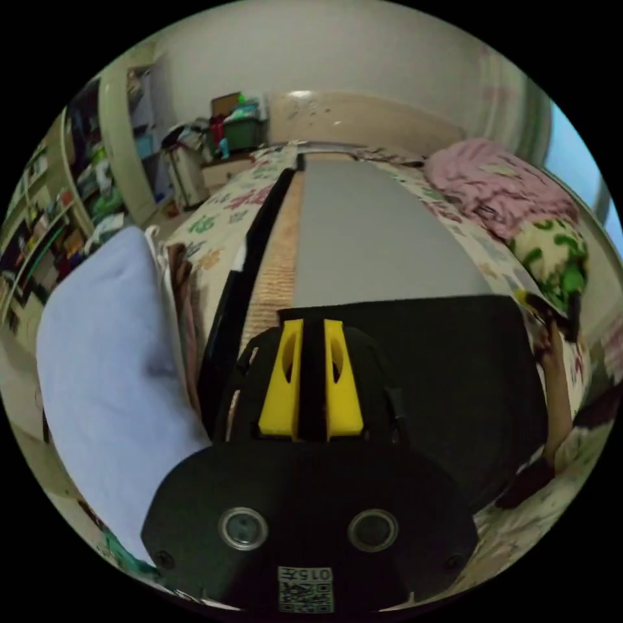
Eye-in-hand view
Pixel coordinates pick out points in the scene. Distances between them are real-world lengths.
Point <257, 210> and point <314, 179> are 38.7 cm apart.
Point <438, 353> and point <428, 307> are 8.5 cm apart.
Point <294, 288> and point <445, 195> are 103.6 cm apart.
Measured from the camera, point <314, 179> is 67.7 cm away.
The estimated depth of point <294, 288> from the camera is 32.2 cm.
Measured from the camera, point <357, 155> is 107.2 cm away.
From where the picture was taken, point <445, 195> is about 69.8 cm away.
